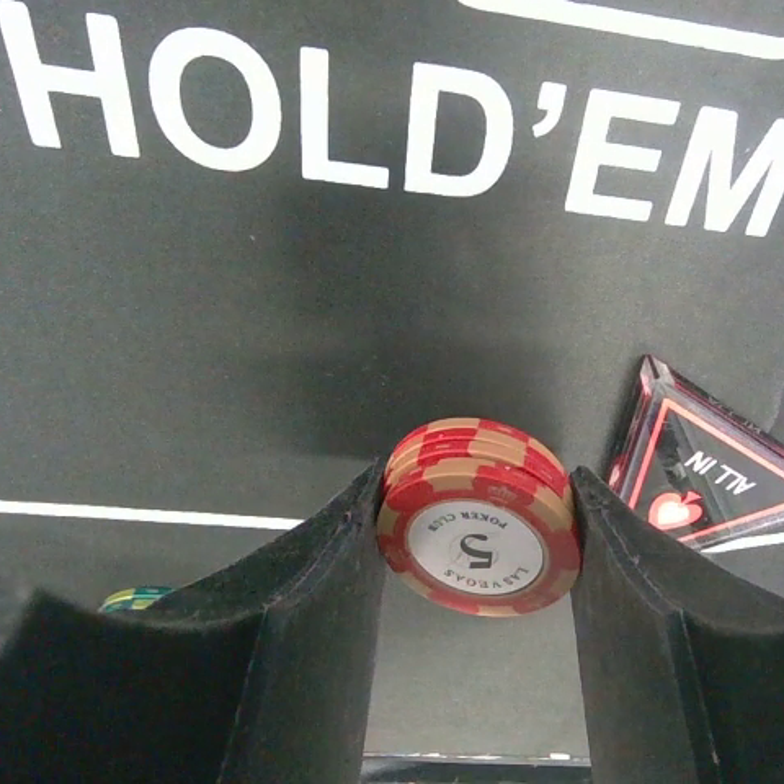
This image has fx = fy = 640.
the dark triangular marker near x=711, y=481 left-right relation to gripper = right
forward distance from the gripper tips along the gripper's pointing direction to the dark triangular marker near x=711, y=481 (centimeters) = 0.6
